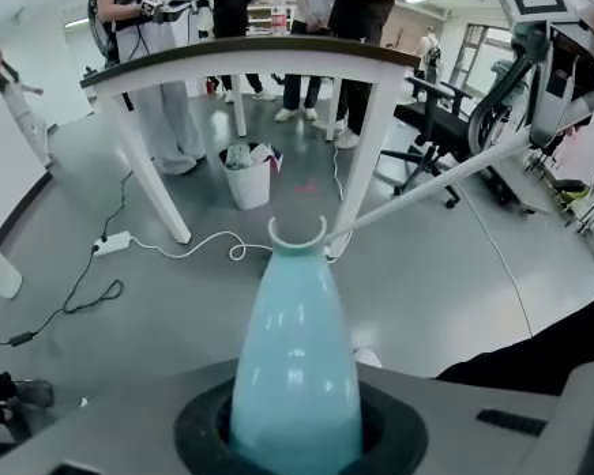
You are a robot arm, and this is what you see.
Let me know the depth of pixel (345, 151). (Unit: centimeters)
The depth is 156.7 centimeters.
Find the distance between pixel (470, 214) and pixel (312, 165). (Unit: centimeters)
Close to 118.9 centimeters.
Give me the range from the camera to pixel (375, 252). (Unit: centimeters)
That's 96.5 centimeters.
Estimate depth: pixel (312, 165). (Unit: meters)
Roughly 1.407 meters from the viewpoint.
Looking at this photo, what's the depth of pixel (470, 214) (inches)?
That's 48.0 inches.
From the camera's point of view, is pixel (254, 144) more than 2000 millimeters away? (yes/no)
no
